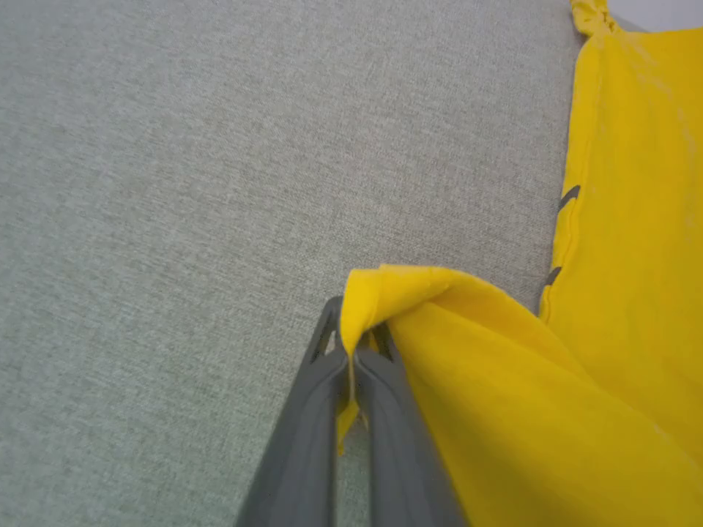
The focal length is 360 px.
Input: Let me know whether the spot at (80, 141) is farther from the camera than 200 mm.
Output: no
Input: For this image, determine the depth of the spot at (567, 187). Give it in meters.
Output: 0.162 m
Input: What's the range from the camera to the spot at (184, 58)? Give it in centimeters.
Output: 16.9 cm
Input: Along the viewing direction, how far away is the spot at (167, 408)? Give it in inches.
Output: 4.4 in
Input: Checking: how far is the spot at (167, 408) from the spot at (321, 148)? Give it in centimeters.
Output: 11.2 cm
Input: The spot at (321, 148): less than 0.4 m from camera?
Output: yes
